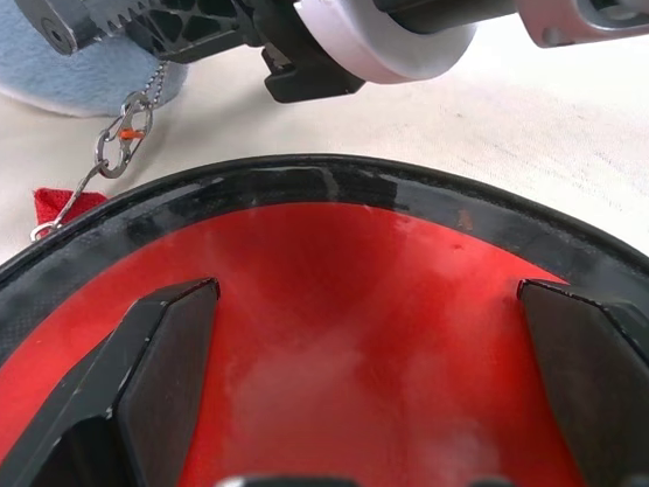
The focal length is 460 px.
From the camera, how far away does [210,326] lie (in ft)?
0.343

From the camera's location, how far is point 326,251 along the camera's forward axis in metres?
0.119

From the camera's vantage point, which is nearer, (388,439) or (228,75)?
(388,439)

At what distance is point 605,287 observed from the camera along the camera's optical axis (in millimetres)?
107

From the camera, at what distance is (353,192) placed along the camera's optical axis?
0.425 feet

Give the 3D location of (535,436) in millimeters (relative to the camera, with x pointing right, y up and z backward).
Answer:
(40, -37, -86)

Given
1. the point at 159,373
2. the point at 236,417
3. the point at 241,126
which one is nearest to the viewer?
the point at 159,373

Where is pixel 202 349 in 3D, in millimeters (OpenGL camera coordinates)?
(-25, -22, -96)

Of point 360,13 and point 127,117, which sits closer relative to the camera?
point 360,13

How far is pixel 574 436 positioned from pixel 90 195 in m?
0.145

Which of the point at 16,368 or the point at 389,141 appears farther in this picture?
the point at 389,141

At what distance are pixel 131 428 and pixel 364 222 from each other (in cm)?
7.9

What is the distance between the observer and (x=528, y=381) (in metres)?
0.094

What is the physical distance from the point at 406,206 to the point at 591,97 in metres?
0.109

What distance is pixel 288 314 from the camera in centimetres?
10.8

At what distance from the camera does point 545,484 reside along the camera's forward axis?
8.0 cm

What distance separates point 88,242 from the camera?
122mm

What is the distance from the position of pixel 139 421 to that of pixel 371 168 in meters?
0.091

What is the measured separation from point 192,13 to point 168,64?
0.067 meters

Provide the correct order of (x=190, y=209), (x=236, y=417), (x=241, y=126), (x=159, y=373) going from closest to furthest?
(x=159, y=373), (x=236, y=417), (x=190, y=209), (x=241, y=126)

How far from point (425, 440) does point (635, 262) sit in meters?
0.069

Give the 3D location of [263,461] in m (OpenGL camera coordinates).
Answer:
(-0.012, -0.042, -0.087)

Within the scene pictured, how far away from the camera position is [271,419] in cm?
9.3
